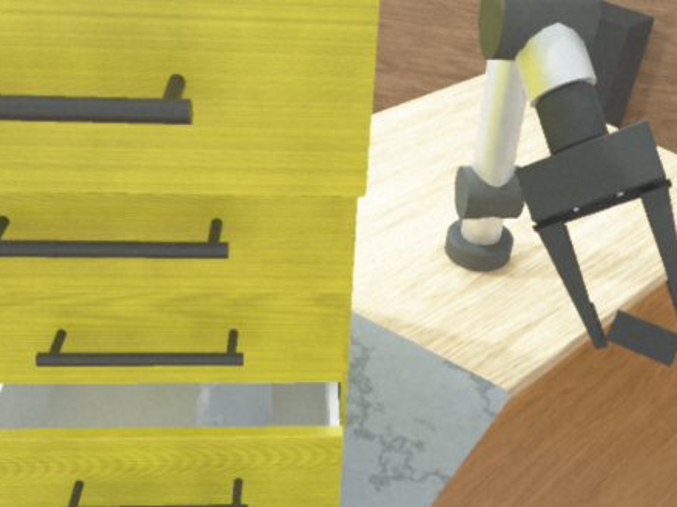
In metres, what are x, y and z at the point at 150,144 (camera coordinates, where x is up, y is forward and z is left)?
(0.053, 0.349, 0.091)

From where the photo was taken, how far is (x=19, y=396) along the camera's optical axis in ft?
2.233

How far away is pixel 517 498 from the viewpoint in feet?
5.775

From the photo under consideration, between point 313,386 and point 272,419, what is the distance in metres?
0.065

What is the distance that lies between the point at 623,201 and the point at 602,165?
0.035 m

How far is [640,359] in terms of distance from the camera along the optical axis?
2.176m

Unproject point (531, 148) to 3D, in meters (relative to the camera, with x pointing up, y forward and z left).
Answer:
(0.187, 1.263, -0.345)

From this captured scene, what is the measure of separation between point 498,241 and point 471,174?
0.115 metres

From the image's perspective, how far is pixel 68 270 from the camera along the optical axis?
49.0 cm

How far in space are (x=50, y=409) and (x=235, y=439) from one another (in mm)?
275

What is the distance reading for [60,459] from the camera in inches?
23.06

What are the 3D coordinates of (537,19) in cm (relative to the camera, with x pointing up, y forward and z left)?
(18.3, 55.9, -15.6)

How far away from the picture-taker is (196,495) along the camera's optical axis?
0.623m

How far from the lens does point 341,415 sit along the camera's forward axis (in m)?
0.724

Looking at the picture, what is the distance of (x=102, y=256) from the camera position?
0.440m

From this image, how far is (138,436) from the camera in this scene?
0.573 meters
